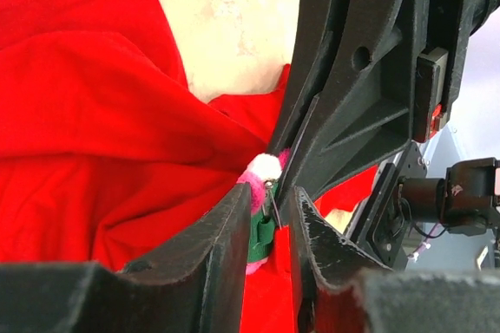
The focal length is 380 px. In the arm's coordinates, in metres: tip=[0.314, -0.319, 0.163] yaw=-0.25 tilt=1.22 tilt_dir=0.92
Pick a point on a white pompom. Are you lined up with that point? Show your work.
White pompom: at (264, 166)
Spot straight below the gripper: (136, 196)
Error right in the picture ≈ 0.006 m
Error up in the picture ≈ 0.011 m
Picture right, in the arm's axes = (cos(yaw), sin(yaw)) = (cos(-0.25), sin(-0.25)) = (0.969, -0.247)
Picture up, in the arm's axes = (-sin(yaw), cos(yaw)) = (0.247, 0.969)
Move = error right × picture right + error up × picture up = 0.006 × (0.969, -0.247) + 0.011 × (0.247, 0.969) = (0.009, 0.009) m
New position = tip + move = (0.314, -0.319) + (0.009, 0.009) = (0.323, -0.310) m
Distance to move = √(0.009² + 0.009²) = 0.013 m
Lined up (within 0.02 m)? 0.013 < 0.02, so yes
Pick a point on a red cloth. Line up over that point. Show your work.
Red cloth: at (77, 158)
Spot straight below the gripper: (136, 196)
Error right in the picture ≈ -0.027 m
Error up in the picture ≈ 0.022 m
Picture right, in the arm's axes = (cos(yaw), sin(yaw)) = (cos(-0.25), sin(-0.25)) = (0.969, -0.247)
Picture up, in the arm's axes = (-sin(yaw), cos(yaw)) = (0.247, 0.969)
Move = error right × picture right + error up × picture up = -0.027 × (0.969, -0.247) + 0.022 × (0.247, 0.969) = (-0.021, 0.028) m
New position = tip + move = (0.314, -0.319) + (-0.021, 0.028) = (0.293, -0.291) m
Distance to move = √((-0.021)² + 0.028²) = 0.035 m
Lined up already (within 0.02 m)? 0.035 ≥ 0.02, so no
